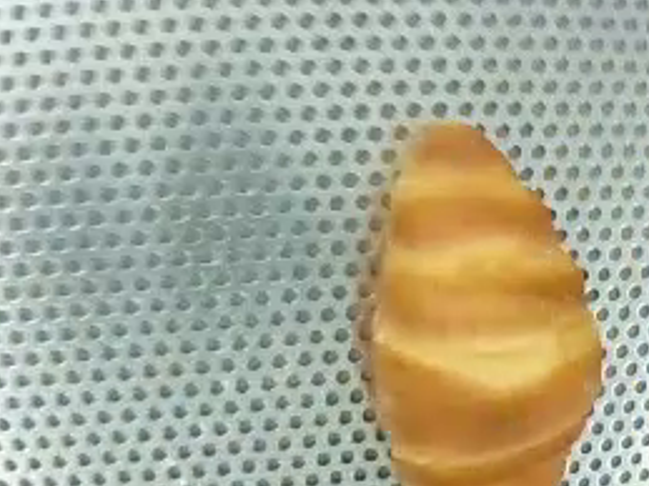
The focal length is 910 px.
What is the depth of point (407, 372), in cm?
25.2
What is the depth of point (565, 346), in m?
0.251
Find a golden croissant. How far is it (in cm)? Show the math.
Position in the image: (482, 326)
Edges: (373, 380), (592, 315)
Size in pixels = √((592 - 373)² + (380 - 315)²) = 228 px
Real size ≈ 6.6 cm
Depth = focal length × real size / size in pixels = 910 × 6.6 / 228 = 26.3 cm
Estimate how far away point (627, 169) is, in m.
0.293
